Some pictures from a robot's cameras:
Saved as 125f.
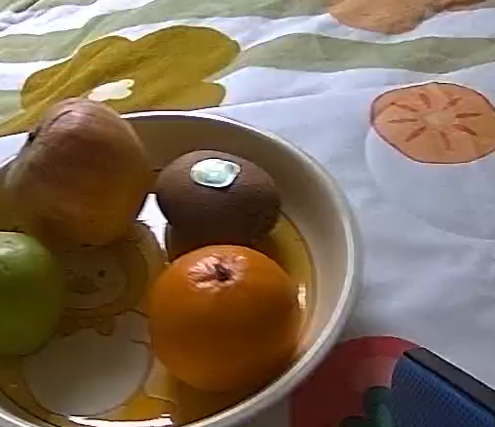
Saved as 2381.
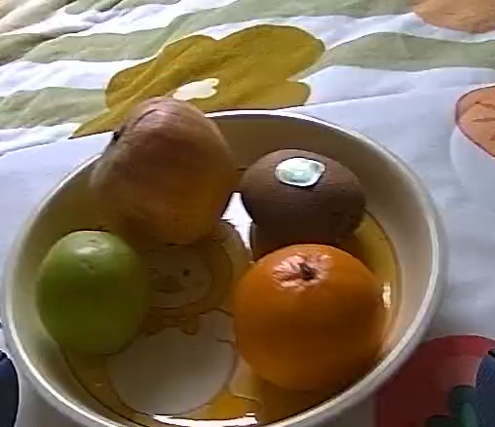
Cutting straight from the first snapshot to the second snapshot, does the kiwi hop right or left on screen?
right
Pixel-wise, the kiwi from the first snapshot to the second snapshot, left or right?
right
